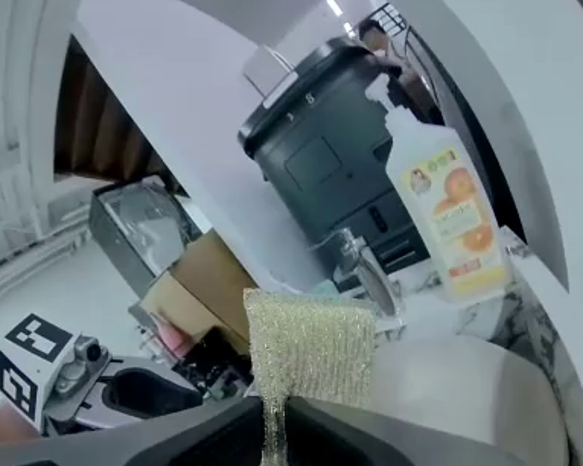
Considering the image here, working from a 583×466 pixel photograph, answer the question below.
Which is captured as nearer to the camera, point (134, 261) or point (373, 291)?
point (373, 291)

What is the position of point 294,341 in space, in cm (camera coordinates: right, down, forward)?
(0.2, 5.2, 10.3)

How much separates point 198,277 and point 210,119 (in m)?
0.796

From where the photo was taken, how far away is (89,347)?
163 mm

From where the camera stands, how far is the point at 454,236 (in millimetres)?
264

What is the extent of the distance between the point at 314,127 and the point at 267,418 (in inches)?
29.00

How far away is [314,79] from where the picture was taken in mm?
637

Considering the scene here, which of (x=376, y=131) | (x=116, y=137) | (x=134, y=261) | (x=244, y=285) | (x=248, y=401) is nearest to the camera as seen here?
(x=248, y=401)

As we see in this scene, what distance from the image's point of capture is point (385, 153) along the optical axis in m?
0.643

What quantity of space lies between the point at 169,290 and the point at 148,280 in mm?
853

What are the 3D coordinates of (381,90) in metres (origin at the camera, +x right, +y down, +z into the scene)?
(0.112, -0.183, 0.272)

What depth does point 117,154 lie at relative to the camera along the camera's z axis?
196.9 cm

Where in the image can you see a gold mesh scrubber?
[308, 344]

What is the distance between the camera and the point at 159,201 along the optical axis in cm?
167.6

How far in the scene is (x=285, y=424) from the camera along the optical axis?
84mm

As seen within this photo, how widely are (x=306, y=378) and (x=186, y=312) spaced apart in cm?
87.5

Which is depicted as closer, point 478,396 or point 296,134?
point 478,396

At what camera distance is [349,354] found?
0.102 metres
